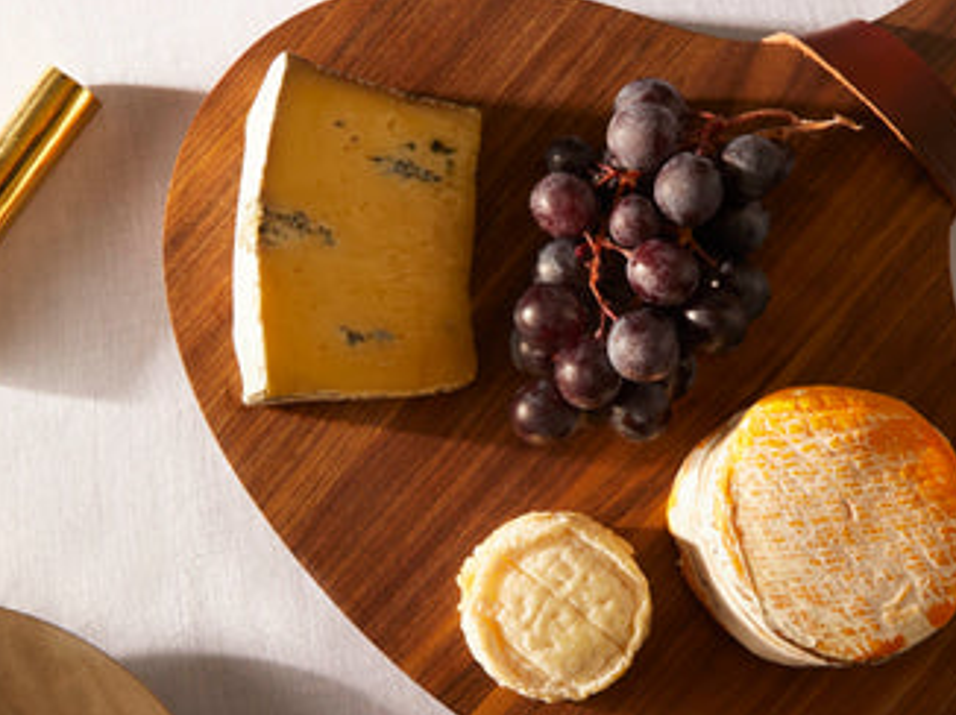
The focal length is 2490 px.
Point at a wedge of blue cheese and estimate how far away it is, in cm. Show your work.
Pixel: (353, 241)
Endpoints: (353, 83), (353, 397)
Apparent size = 397 - 83 = 314 px
Real size ≈ 8.5 cm
Distance = focal length * real size / apparent size = 2490 * 8.5 / 314 = 67.4 cm
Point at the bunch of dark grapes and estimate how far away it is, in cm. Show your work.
Pixel: (640, 262)
Endpoints: (546, 443), (714, 115)
Apparent size = sqrt((714 - 546)^2 + (443 - 115)^2) = 369 px
Real size ≈ 9.7 cm
Distance = focal length * real size / apparent size = 2490 * 9.7 / 369 = 65.5 cm
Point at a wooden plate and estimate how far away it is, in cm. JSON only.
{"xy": [816, 332], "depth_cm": 70.0}
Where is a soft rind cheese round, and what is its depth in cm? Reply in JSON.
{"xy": [825, 525], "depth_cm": 63.8}
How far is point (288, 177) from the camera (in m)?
0.67
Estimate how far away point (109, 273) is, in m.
0.72
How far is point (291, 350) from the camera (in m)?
0.67
